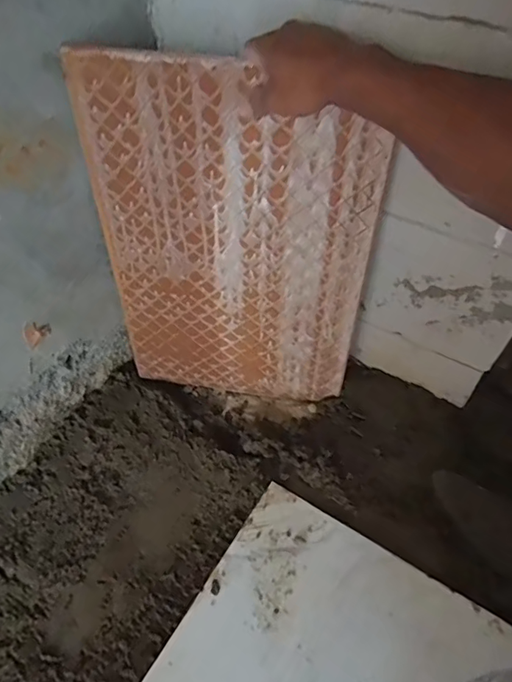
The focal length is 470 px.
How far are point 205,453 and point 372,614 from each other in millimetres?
304

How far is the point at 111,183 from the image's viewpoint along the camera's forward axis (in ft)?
1.818

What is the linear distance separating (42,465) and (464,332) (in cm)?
63.7

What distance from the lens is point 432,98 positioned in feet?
1.056

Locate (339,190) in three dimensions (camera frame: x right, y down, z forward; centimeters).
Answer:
(9.0, -16.3, 50.9)

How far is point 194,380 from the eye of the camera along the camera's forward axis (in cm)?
79.3

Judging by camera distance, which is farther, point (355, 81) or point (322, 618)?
point (322, 618)

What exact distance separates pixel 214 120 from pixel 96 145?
0.142 metres

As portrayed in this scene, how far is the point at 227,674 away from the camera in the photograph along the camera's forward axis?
20.64 inches

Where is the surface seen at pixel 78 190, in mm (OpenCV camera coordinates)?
(-209, -177, 553)

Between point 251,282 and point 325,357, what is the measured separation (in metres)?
0.167

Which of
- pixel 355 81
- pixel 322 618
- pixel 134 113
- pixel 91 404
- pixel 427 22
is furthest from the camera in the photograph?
pixel 91 404

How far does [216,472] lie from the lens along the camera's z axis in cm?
68.6

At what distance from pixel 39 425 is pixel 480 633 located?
0.644 metres

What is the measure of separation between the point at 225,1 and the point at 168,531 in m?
0.635

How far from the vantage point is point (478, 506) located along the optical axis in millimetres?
604

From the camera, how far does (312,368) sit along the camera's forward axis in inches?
28.18

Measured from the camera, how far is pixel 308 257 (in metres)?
0.575

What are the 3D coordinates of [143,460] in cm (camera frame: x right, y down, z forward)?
(-16.9, 17.9, 70.6)

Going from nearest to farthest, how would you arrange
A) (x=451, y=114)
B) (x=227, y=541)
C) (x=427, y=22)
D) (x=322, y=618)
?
(x=451, y=114) → (x=427, y=22) → (x=322, y=618) → (x=227, y=541)

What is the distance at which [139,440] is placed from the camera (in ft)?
2.377

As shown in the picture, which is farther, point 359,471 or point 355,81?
point 359,471
